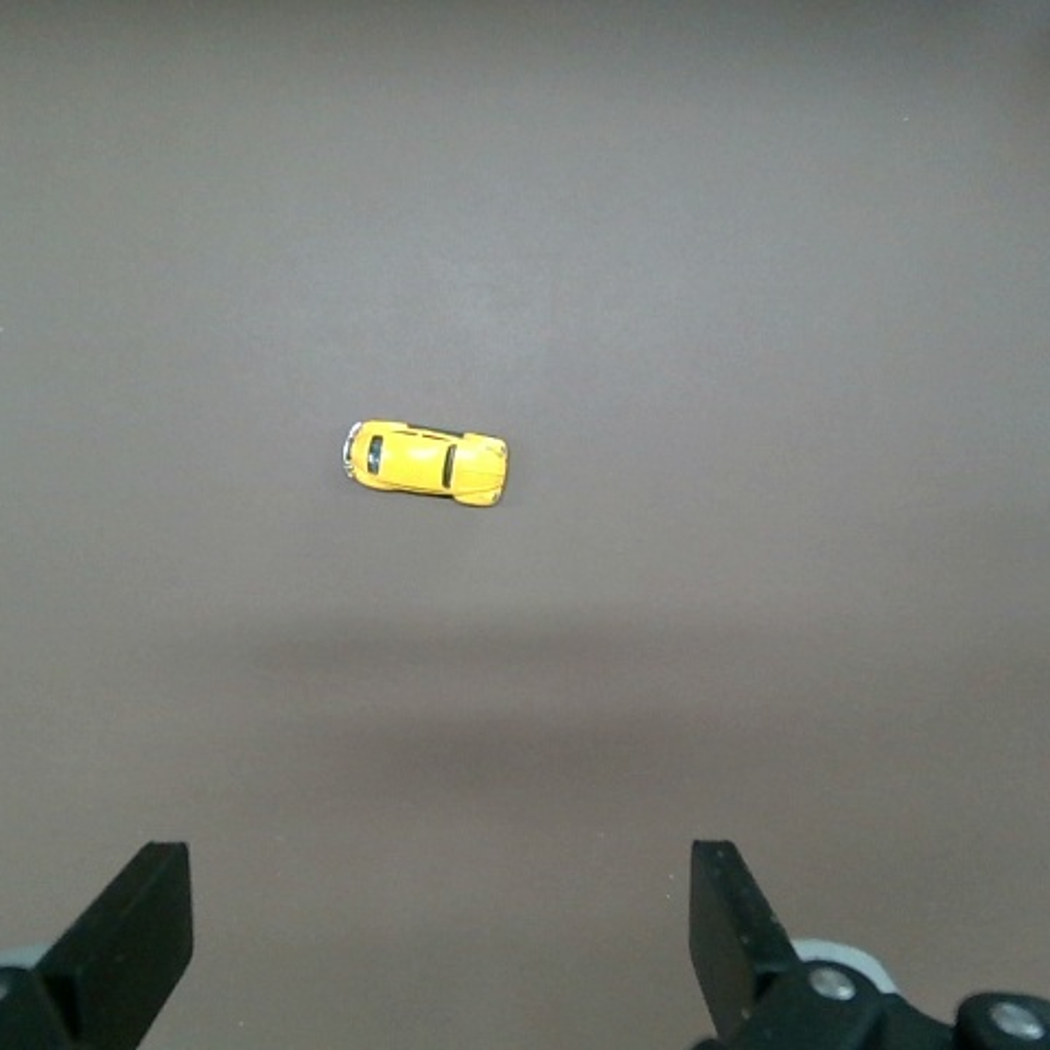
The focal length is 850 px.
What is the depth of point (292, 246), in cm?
57.7
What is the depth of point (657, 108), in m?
0.57
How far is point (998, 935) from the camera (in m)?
0.63
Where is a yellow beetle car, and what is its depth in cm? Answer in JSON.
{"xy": [394, 458], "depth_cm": 56.2}
